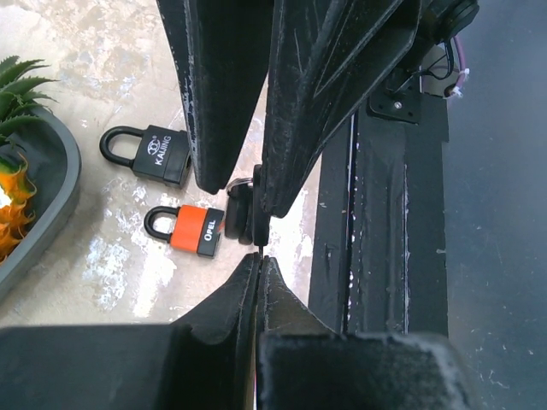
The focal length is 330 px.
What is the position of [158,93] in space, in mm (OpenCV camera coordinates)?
(-132, -125, 363)

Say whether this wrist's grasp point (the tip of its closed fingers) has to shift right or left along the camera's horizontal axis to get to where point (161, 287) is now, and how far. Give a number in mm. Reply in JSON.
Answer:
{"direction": "left", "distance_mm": 100}

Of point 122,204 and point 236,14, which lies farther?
point 122,204

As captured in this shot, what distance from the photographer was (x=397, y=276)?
351 mm

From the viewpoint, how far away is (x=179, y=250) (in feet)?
1.045

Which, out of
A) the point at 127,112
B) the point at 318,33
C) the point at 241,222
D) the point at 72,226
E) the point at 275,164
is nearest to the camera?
the point at 318,33

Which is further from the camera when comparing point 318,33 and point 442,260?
point 442,260

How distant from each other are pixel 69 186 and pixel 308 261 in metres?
0.224

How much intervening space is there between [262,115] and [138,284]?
8.73 inches

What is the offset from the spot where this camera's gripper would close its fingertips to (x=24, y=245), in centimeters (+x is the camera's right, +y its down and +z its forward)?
(-17.4, 0.3, 8.7)

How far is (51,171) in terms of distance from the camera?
308mm

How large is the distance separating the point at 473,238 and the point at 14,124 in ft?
1.510

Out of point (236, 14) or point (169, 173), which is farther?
point (169, 173)

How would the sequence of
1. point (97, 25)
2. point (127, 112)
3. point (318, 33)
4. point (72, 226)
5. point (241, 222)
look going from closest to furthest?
point (318, 33) < point (241, 222) < point (72, 226) < point (127, 112) < point (97, 25)

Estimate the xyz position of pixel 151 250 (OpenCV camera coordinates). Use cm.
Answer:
(-12.0, 4.0, 31.3)

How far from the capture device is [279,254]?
33.9 cm

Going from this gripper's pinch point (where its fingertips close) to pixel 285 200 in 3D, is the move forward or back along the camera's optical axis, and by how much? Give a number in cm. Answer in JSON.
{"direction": "back", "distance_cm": 4.7}

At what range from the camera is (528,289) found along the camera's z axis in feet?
1.252

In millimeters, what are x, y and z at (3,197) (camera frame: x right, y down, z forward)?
(-195, -7, 234)

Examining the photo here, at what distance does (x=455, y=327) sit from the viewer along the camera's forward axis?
1.141 ft

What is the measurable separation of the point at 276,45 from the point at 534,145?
0.515m

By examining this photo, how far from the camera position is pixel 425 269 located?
36.0cm

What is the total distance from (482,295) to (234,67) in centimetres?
38.3

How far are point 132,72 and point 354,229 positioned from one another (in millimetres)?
298

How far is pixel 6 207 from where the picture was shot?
23.5cm

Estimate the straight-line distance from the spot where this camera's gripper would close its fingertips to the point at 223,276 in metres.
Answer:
0.182

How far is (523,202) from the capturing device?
0.418m
